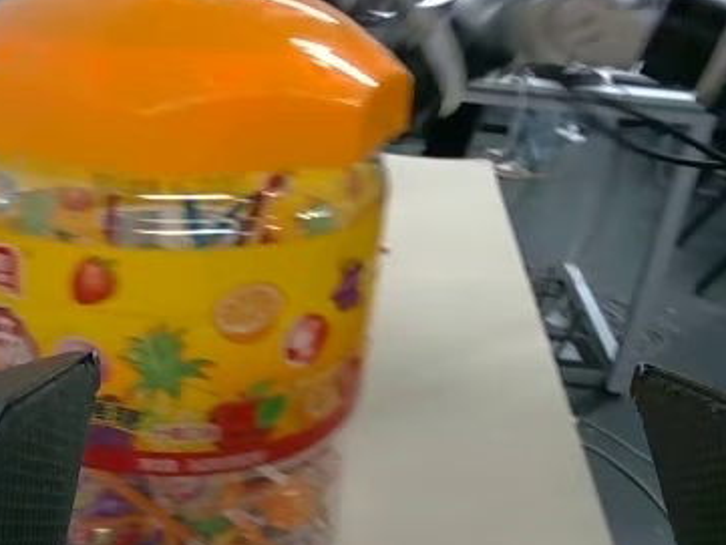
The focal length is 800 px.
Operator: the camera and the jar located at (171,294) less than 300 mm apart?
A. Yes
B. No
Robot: A
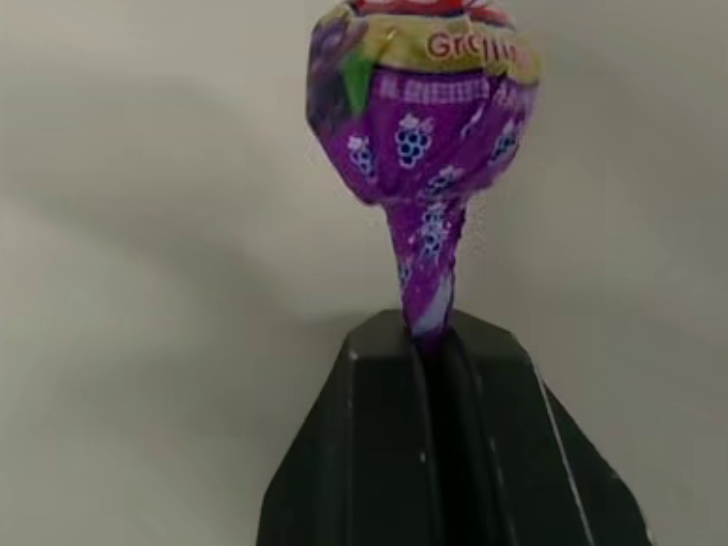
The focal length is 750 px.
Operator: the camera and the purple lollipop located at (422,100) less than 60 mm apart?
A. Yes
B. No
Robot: B
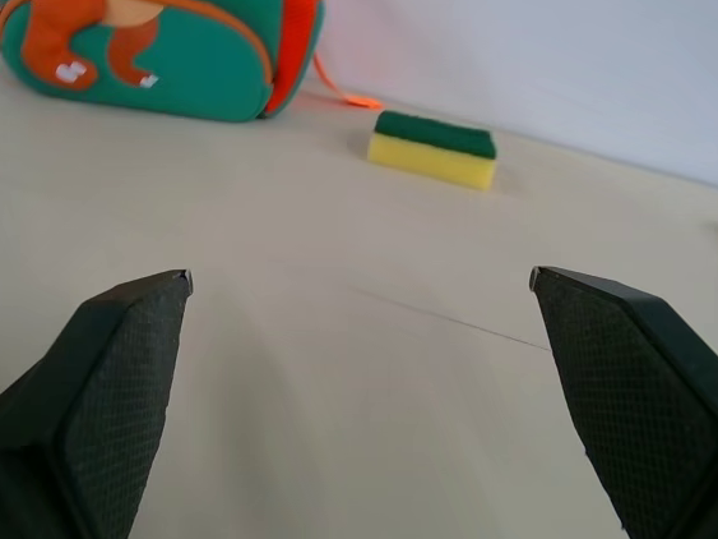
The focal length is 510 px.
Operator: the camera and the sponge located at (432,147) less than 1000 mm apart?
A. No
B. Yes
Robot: B
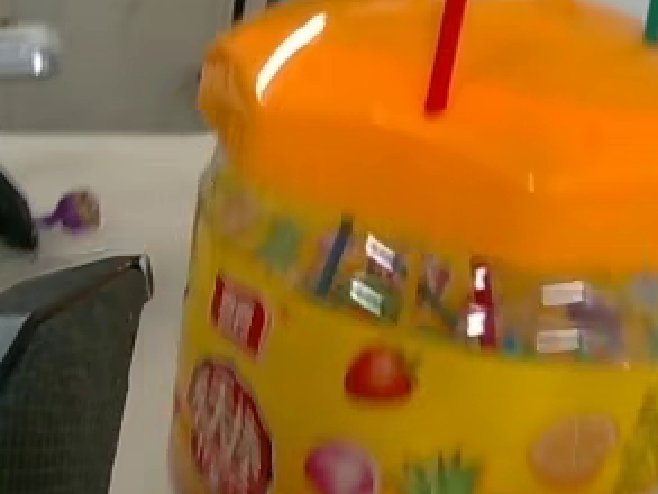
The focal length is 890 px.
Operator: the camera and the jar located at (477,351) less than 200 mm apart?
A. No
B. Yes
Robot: B
